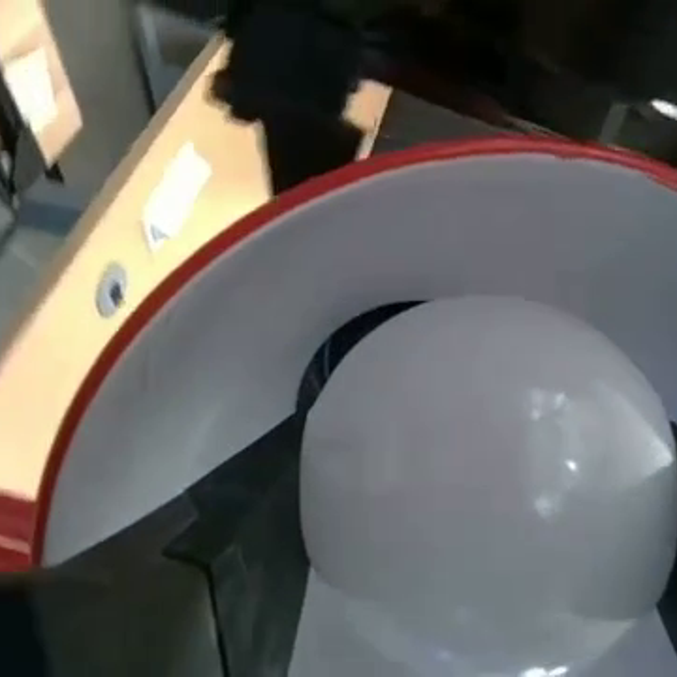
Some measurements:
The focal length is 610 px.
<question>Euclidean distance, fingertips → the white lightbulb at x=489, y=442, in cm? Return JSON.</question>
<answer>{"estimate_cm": 3.4}</answer>
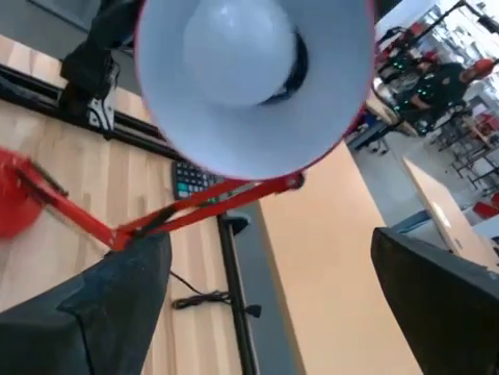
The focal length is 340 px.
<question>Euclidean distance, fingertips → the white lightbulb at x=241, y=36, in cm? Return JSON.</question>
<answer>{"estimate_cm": 11.5}</answer>
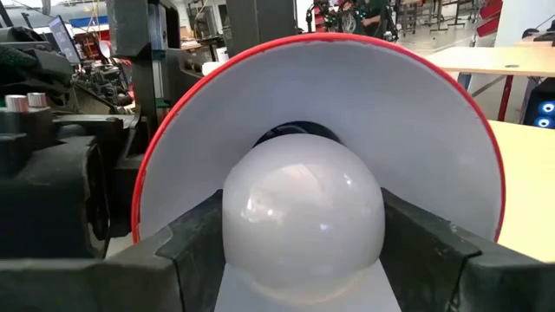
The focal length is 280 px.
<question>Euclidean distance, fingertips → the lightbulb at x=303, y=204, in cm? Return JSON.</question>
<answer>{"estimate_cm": 3.1}</answer>
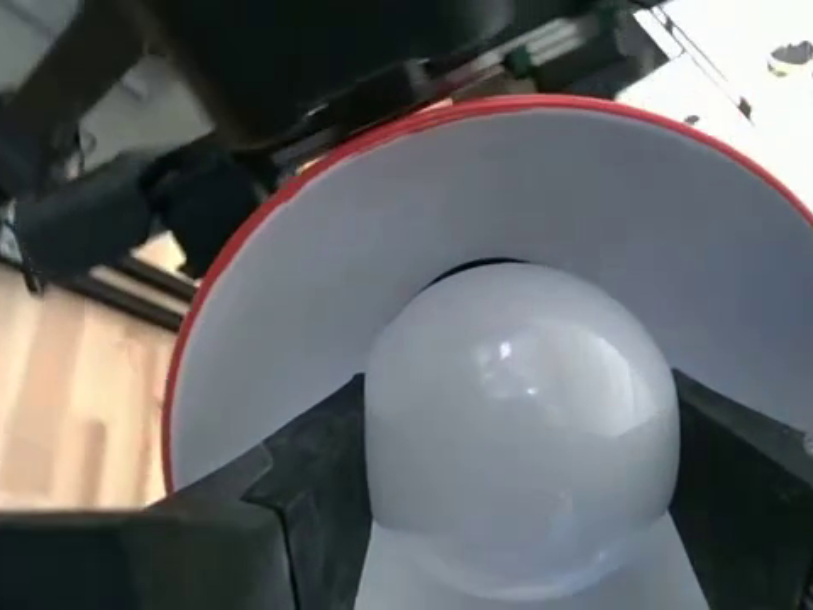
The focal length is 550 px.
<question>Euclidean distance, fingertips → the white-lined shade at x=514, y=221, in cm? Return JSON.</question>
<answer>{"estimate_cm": 3.5}</answer>
